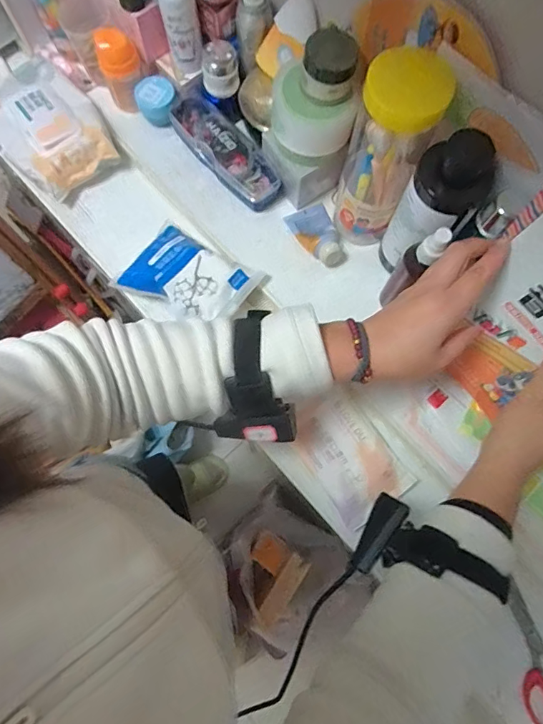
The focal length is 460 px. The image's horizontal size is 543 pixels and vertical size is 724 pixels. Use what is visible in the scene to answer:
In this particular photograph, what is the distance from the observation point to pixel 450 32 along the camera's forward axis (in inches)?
14.72

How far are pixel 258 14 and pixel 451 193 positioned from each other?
0.29 m

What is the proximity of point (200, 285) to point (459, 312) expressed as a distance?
0.28 metres

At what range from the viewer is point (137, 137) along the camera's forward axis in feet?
1.99

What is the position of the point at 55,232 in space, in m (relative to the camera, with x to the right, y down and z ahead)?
(-0.529, -0.318, 1.128)

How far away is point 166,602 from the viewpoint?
23.7 cm

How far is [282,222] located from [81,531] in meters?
0.43

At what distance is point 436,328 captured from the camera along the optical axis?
366mm

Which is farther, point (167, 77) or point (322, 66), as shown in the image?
point (167, 77)

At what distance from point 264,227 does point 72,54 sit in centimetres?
35.9

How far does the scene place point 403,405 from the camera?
516 millimetres

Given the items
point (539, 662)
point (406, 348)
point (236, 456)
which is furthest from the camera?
point (236, 456)

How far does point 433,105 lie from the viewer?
0.37m

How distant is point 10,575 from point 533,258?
0.41 meters

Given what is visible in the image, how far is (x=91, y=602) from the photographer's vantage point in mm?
213

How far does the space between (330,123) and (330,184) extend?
0.327ft

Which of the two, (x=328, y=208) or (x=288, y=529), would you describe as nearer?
(x=328, y=208)

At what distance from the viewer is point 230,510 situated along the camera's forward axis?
1354mm

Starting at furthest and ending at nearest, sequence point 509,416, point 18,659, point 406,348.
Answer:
point 509,416 > point 406,348 > point 18,659

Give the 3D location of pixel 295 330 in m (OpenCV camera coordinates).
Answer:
(0.019, -0.025, 0.367)

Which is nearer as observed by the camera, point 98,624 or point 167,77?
point 98,624

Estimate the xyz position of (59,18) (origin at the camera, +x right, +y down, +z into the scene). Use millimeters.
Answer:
(-256, -415, 559)

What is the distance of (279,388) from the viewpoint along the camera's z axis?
371 millimetres
